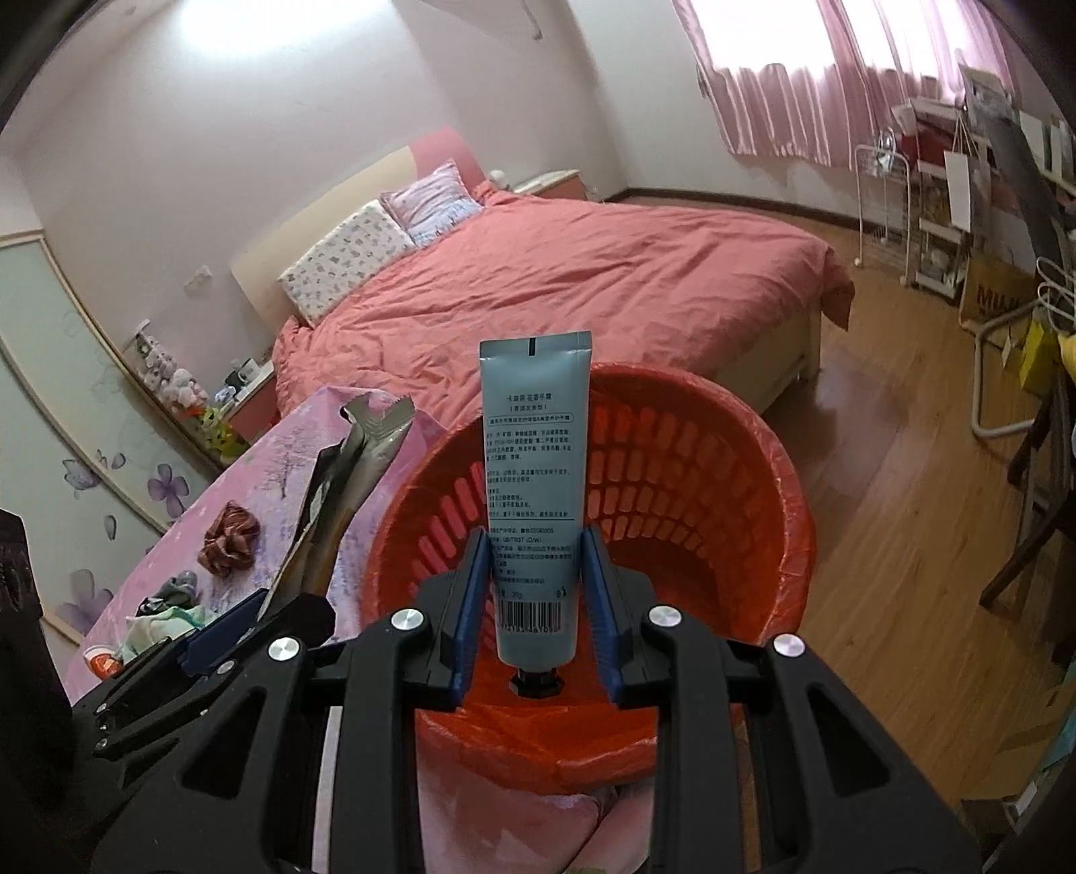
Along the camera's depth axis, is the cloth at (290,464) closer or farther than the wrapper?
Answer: farther
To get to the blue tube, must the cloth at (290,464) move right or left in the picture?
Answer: right
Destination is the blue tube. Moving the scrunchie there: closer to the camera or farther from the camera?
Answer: closer
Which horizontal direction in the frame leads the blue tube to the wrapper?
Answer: left
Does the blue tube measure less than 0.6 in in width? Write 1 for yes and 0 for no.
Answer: 0
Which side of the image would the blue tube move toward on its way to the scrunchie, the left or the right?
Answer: left
